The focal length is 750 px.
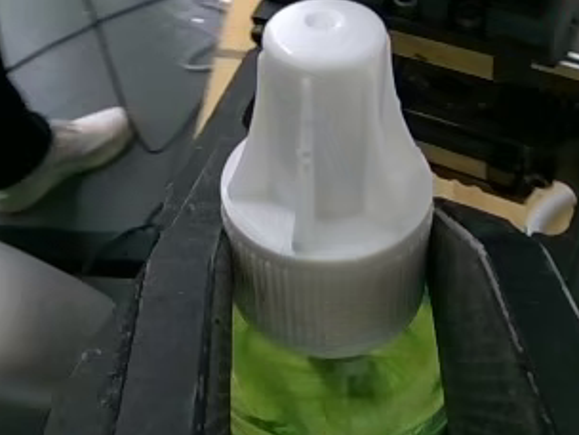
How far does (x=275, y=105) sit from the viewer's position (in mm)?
77

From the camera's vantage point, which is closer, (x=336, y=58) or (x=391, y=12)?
(x=336, y=58)

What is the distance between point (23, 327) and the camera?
1.281 ft

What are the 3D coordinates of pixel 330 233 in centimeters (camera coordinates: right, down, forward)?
(0.4, 0.2, 8.2)

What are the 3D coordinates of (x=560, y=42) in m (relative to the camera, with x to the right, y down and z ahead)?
(0.041, -0.026, 0.111)

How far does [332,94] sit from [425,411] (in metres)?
0.048

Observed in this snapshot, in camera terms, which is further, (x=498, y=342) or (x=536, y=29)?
(x=536, y=29)

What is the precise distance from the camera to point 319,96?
7.5cm

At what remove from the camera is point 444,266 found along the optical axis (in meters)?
0.088

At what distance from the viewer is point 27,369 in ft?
1.273

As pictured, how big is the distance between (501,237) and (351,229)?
0.64 inches

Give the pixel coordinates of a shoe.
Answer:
(69,142)

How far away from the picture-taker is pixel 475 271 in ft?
0.260

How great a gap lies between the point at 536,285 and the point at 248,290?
3.2 centimetres

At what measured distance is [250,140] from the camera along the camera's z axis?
3.24 inches

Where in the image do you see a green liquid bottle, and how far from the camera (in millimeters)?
[328,401], 99 millimeters

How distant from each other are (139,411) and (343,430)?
44 mm

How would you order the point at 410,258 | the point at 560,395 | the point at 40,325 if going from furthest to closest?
the point at 40,325 > the point at 410,258 > the point at 560,395

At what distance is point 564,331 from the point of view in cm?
7.0
